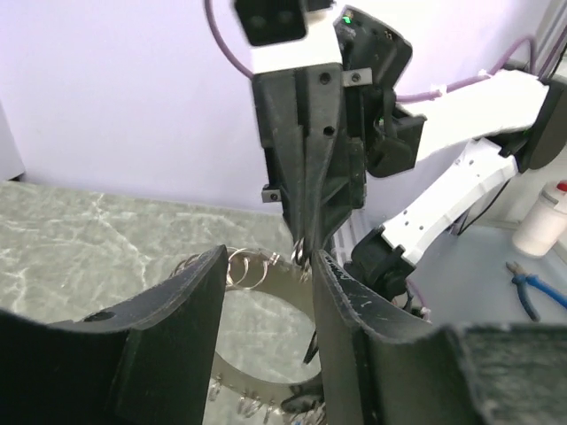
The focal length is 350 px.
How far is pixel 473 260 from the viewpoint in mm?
744

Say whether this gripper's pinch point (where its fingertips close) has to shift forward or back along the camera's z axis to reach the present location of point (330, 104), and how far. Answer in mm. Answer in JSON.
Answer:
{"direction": "forward", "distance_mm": 59}

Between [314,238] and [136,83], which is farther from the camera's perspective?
[136,83]

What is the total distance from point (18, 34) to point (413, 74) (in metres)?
0.75

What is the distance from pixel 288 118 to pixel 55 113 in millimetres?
707

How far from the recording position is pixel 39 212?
2.264 feet

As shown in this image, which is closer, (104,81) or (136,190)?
(104,81)

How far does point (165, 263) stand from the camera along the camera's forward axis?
0.63 metres

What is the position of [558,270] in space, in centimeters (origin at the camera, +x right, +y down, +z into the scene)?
(61.1, 12.3, 75.9)

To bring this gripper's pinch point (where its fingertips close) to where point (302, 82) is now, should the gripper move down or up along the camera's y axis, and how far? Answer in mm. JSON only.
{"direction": "up", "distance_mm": 100}

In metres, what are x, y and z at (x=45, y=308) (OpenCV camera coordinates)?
(-0.360, 0.143, 0.522)

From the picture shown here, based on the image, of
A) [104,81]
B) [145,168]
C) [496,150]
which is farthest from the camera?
[145,168]

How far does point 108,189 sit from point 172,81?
1.037 ft

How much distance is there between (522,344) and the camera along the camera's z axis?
32 mm

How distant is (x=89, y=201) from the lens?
740 mm

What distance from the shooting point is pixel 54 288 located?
0.55m

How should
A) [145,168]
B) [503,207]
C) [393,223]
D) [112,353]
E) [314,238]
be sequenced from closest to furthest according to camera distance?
[112,353]
[314,238]
[393,223]
[145,168]
[503,207]

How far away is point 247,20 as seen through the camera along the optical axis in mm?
214

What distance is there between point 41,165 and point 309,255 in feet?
2.74

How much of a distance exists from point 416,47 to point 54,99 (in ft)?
2.37

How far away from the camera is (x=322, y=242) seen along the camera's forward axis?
0.20m

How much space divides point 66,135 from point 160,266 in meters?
0.38

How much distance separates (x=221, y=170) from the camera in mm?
782

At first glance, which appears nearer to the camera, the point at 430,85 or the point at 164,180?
the point at 430,85

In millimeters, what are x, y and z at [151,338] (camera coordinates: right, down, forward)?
(-24, 23, 64)

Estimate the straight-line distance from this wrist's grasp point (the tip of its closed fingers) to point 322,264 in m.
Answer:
0.03

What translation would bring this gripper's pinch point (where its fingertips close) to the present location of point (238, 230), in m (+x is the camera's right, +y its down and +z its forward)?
(-0.085, 0.016, 0.579)
